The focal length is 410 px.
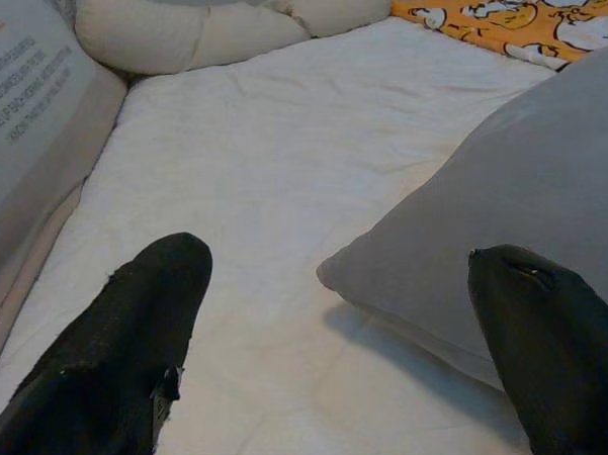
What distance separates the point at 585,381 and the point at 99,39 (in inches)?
41.23

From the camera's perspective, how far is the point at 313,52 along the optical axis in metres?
0.91

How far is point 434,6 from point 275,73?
434 millimetres

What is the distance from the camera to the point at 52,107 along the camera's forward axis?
0.59 m

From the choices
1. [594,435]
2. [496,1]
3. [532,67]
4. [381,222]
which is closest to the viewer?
[594,435]

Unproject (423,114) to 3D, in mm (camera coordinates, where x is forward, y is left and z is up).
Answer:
(610, -178, 168)

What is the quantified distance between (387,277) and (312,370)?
101mm

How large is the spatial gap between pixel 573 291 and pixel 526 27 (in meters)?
0.89

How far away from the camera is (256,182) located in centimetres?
53.2

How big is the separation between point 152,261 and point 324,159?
0.48 meters

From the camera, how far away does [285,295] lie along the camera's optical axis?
366mm

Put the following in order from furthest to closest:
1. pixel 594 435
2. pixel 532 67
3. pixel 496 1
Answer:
pixel 496 1 → pixel 532 67 → pixel 594 435

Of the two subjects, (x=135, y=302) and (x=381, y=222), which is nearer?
(x=135, y=302)

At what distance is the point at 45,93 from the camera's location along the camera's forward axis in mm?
589

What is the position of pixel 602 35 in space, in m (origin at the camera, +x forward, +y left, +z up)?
(0.682, -0.501, 0.322)

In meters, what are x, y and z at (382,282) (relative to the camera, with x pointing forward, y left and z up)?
(0.256, -0.049, -0.035)

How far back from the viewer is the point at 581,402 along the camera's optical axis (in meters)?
0.06

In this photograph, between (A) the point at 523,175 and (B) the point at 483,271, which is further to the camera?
(A) the point at 523,175

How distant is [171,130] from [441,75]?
479mm

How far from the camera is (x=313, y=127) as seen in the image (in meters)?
0.63

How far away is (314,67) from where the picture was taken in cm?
83.9

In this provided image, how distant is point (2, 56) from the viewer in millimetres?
542

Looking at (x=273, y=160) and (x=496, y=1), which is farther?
(x=496, y=1)
